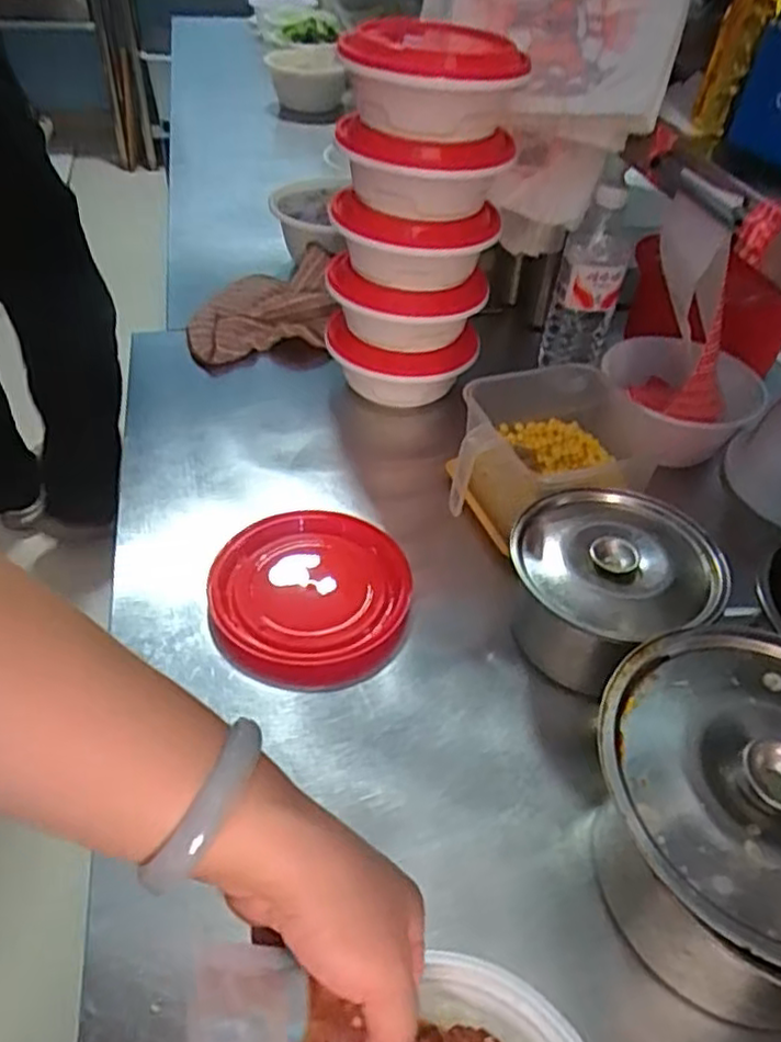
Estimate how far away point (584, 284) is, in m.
0.757
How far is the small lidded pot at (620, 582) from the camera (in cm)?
57.6
